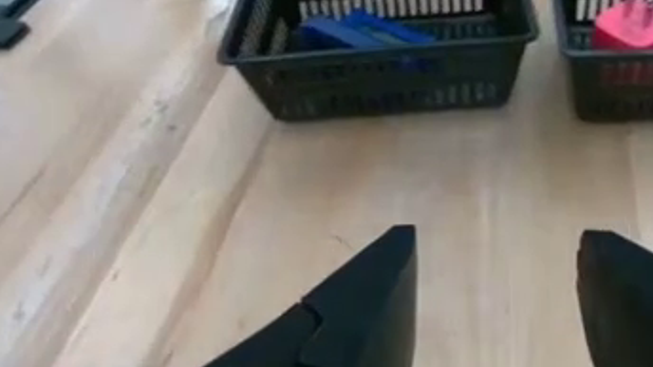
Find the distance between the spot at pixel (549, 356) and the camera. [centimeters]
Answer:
21.8 centimeters
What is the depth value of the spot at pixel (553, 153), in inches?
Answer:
11.2 inches
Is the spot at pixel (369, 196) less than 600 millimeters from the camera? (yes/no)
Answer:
yes
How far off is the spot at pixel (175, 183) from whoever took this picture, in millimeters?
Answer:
320 millimeters
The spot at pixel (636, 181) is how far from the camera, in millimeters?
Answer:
260 millimeters
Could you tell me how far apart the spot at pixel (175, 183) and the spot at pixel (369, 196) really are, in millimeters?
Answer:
98 millimeters
